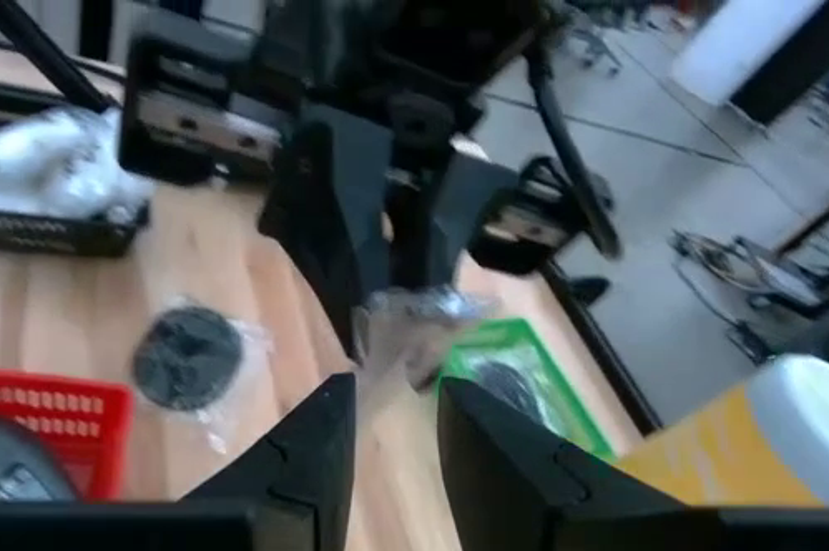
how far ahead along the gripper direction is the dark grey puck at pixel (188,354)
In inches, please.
11.0
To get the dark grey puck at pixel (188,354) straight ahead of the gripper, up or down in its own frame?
down
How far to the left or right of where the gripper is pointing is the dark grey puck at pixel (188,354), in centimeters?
13.2 left
